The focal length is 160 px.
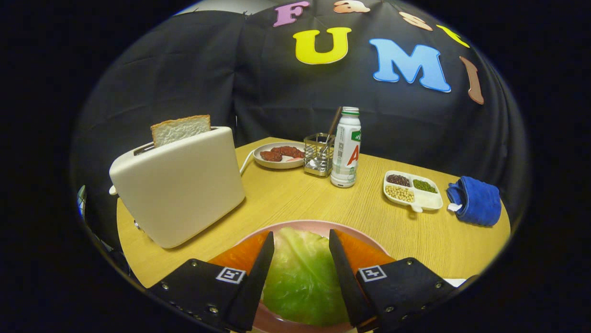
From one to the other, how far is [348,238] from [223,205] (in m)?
0.229

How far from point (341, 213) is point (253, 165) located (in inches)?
13.59

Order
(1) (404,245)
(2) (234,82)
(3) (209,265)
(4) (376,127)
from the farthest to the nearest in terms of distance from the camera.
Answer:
(2) (234,82)
(4) (376,127)
(1) (404,245)
(3) (209,265)

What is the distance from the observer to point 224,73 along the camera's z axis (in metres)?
0.775

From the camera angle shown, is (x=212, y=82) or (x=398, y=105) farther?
(x=212, y=82)

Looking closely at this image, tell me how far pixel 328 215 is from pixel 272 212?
0.358 feet

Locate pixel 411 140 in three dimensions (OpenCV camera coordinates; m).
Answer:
(0.467, -0.128, 0.499)

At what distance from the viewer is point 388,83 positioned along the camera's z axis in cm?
46.4

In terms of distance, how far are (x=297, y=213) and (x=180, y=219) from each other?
0.217 m

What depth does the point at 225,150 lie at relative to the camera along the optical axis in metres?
0.243

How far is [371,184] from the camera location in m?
0.372

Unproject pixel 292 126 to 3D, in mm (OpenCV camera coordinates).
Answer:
(-17, -239, 800)

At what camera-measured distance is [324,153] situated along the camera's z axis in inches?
15.77

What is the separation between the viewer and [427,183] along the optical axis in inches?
12.36

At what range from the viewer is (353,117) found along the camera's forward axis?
0.298m

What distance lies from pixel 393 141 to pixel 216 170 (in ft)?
2.060

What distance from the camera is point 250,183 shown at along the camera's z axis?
1.326 feet

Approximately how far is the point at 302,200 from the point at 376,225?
6.47 inches

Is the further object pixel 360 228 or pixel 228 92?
pixel 228 92

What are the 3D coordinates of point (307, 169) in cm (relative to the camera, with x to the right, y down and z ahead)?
(3.5, 1.1, 43.8)

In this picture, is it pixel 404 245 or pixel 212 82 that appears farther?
pixel 212 82

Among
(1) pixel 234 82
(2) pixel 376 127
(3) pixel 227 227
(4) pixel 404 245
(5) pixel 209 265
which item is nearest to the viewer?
(5) pixel 209 265

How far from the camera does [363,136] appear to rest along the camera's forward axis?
0.612m
